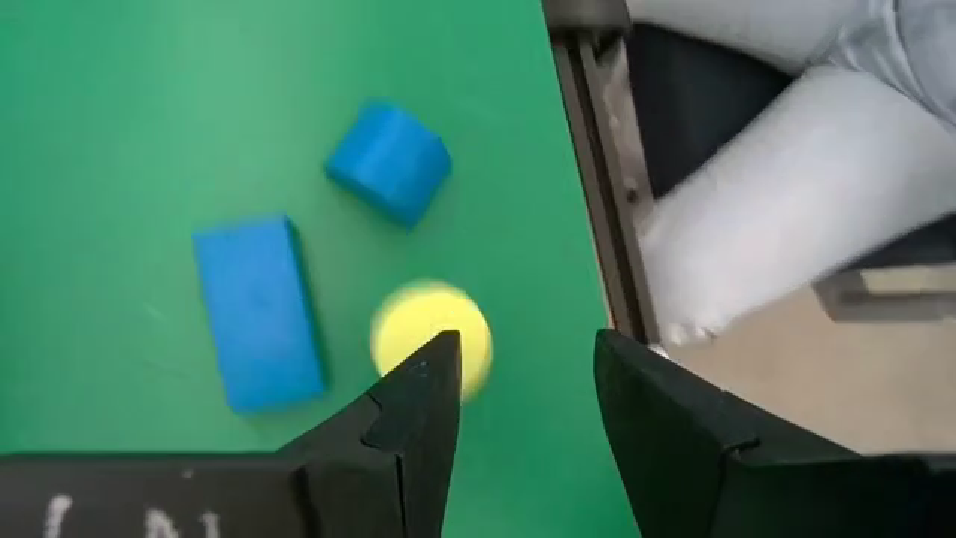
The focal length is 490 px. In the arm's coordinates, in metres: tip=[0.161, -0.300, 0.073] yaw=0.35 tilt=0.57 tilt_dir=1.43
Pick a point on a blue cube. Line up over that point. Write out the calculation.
Blue cube: at (390, 163)
Where the gripper would land: (460, 353)
Gap right in the picture ≈ -0.027 m
Gap up in the picture ≈ 0.061 m
Picture right, in the arm's axes = (cos(yaw), sin(yaw)) = (cos(0.35), sin(0.35)) = (0.939, 0.343)
Picture up, in the arm's axes = (-sin(yaw), cos(yaw)) = (-0.343, 0.939)
Move = gap right × picture right + gap up × picture up = -0.027 × (0.939, 0.343) + 0.061 × (-0.343, 0.939) = (-0.046, 0.048) m
Target = tip + move = (0.161, -0.300) + (-0.046, 0.048) = (0.115, -0.252) m
Length of the move = √((-0.046)² + 0.048²) = 0.066 m
Lined up before moving (within 0.02 m)? 0.066 ≥ 0.02, so no
